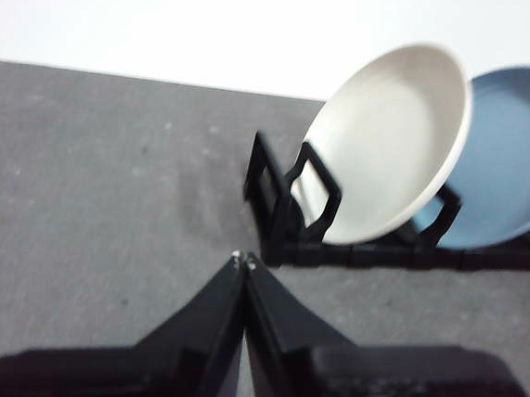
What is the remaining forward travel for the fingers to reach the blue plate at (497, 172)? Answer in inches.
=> Roughly 11.0 in.
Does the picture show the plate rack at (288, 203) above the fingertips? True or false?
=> True.
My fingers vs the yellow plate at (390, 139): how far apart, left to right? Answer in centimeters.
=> Just about 13.9 cm right.
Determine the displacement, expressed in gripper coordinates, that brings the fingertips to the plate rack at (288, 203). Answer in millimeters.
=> Move 36 mm right, 66 mm down and 202 mm forward.
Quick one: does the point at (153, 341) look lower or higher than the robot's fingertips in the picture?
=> In the picture, the point at (153, 341) appears lower than the robot's fingertips.
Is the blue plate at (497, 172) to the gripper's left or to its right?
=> Right.
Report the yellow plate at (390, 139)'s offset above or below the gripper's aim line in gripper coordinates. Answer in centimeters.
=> You'd move 3.1 cm down.
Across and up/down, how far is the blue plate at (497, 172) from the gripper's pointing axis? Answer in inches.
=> Shift 9.8 in right and 2.6 in down.
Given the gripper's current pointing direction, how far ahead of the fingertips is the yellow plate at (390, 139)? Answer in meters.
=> 0.275 m.
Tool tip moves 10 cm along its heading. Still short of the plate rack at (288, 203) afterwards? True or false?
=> true
